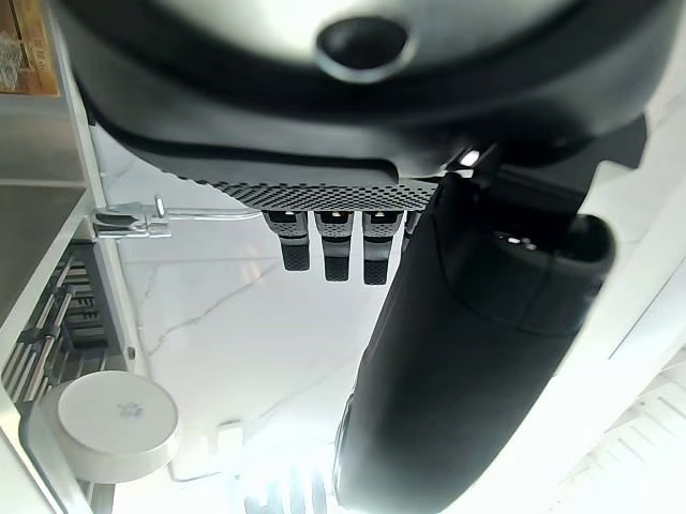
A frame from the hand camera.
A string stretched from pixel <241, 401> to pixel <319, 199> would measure 983 millimetres.
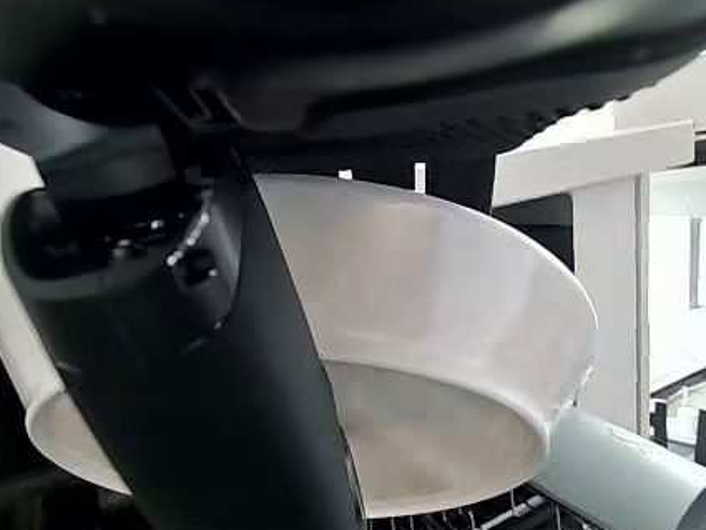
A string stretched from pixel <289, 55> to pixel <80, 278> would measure 33 millimetres.
